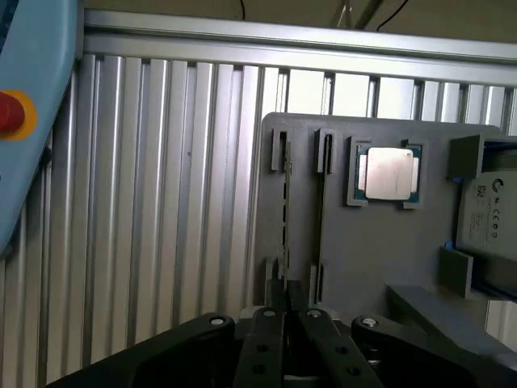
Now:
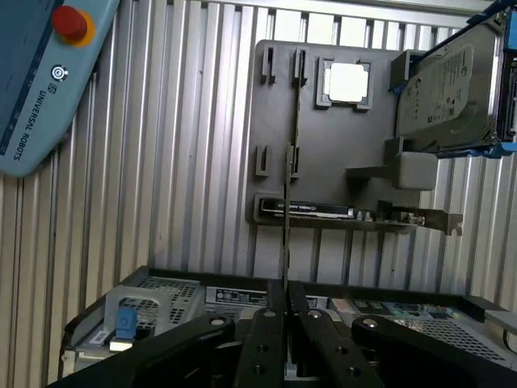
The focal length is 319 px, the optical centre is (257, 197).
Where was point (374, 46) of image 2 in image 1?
[425, 115]
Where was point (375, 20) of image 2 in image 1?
[426, 80]
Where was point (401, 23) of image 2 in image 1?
[462, 84]
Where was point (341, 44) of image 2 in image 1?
[380, 113]
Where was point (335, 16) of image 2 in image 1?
[371, 76]
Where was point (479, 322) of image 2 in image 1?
out of view
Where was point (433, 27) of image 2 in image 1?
[507, 87]
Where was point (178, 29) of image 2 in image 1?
[158, 97]
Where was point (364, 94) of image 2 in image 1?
[414, 189]
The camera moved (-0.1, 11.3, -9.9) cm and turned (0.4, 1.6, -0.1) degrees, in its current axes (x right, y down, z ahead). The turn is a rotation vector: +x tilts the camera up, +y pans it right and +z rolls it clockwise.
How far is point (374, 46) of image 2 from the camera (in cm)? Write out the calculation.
In image 1: (425, 115)
Lens distortion: small
Without the rotation = (425, 115) rotated by (-0.4, -1.6, 0.1) degrees = (414, 119)
Shift in y = 119 - 46 = 73 px
Pixels from centre = 119 - 197 = -78 px
Depth = (focal length · move down - pixels from centre · move ahead) / shift = (319 · 11.3 - (-78) · (-9.9)) / 73 = (3604.7 - 772.2) / 73 = 2832.5 / 73 = 38.8 cm
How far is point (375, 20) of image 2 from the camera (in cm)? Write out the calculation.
In image 1: (426, 80)
Lens distortion: small
Without the rotation = (426, 80) rotated by (-0.4, -1.6, 0.1) degrees = (415, 84)
Shift in y = 84 - 20 = 64 px
Pixels from centre = 84 - 197 = -113 px
Depth = (focal length · move down - pixels from centre · move ahead) / shift = (319 · 11.3 - (-113) · (-9.9)) / 64 = (3604.7 - 1118.7) / 64 = 2486 / 64 = 38.8 cm
